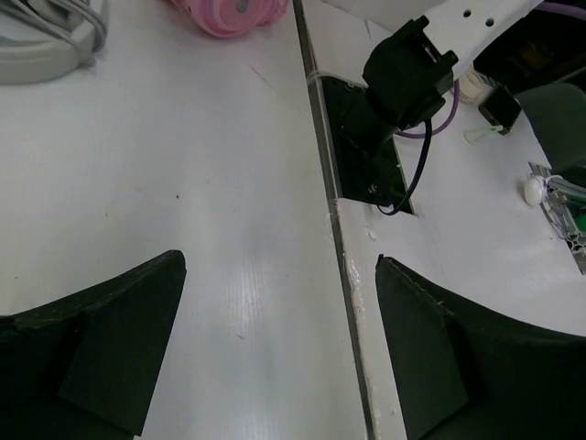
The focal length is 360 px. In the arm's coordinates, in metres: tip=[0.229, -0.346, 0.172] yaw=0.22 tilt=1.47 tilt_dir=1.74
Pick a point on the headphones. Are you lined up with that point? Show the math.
Headphones: at (226, 18)
Where the gripper would land, going straight down: (192, 347)
Offset right in the picture ≈ -0.031 m, ignoring height (the point only appears right of the landing spot because of the viewpoint)
Offset up in the picture ≈ 0.348 m
Picture right, in the arm's axes = (cos(yaw), sin(yaw)) = (cos(0.22), sin(0.22)) = (0.976, 0.218)
Picture up, in the arm's axes = (-sin(yaw), cos(yaw)) = (-0.218, 0.976)
Move = offset right × picture right + offset up × picture up = -0.031 × (0.976, 0.218) + 0.348 × (-0.218, 0.976) = (-0.106, 0.333) m
New position = tip + move = (0.229, -0.346) + (-0.106, 0.333) = (0.123, -0.013) m
Distance to move = √((-0.106)² + 0.333²) = 0.349 m
Lined up (within 0.02 m)? 0.349 ≥ 0.02, so no
